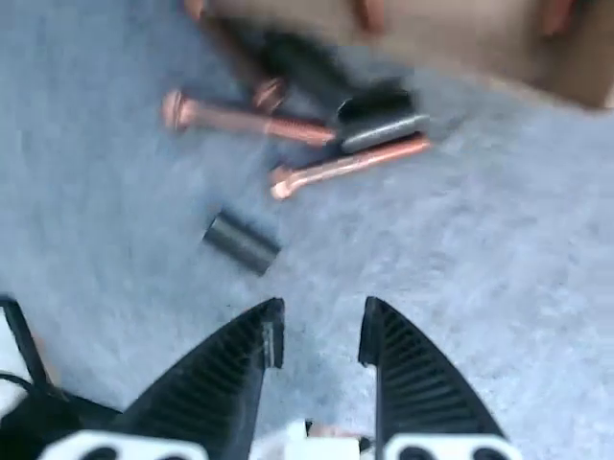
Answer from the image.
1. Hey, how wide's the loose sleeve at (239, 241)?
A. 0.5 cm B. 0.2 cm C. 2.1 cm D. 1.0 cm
C. 2.1 cm
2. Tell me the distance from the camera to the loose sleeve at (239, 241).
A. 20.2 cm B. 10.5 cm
A. 20.2 cm
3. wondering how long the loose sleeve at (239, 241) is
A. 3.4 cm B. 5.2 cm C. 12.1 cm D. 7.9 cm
A. 3.4 cm
